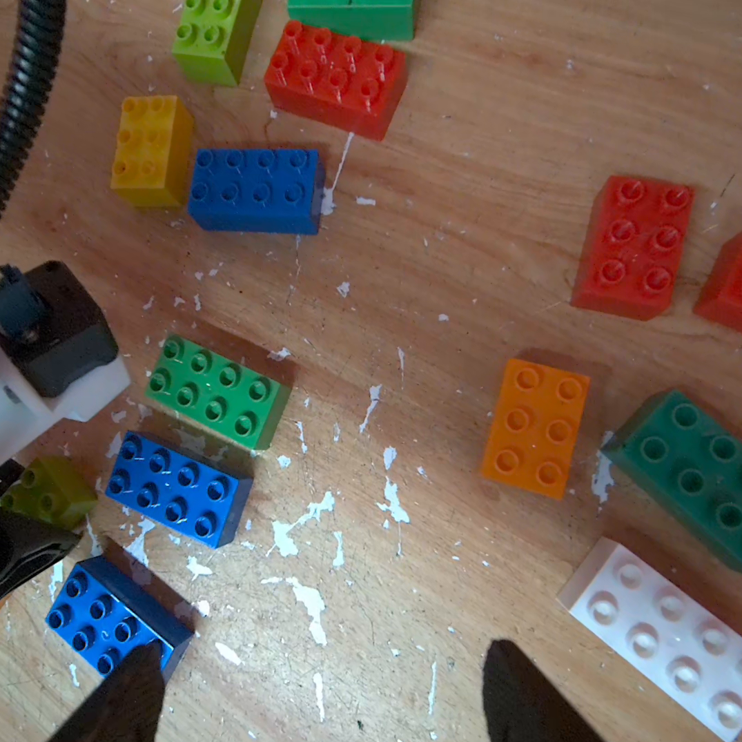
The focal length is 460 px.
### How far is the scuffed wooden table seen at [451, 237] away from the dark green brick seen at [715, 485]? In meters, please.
That's roughly 0.143 meters.

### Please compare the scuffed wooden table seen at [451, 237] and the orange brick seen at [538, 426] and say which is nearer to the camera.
The orange brick.

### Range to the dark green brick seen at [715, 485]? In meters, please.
Estimated at 0.172 meters.

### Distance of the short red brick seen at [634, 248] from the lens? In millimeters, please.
Maybe 190 millimeters.

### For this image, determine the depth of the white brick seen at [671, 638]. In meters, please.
About 0.170 meters.

